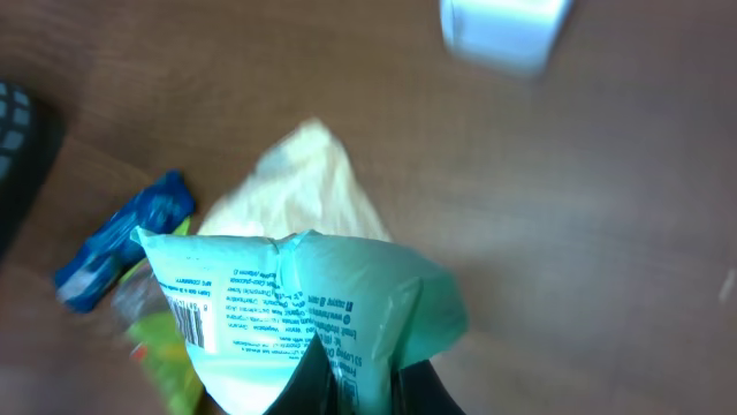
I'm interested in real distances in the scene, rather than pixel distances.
A straight line from the point at (x=472, y=242) to the point at (x=531, y=377) would be 10 cm long.
The picture puts the point at (x=616, y=62) at a depth of 28 cm.
As far as I can tell, the point at (x=382, y=89) is 34 cm from the camera.
Measured from the camera, the point at (x=578, y=283) is 26 cm away.
The distance between the lens and the point at (x=708, y=204) is 25 cm.
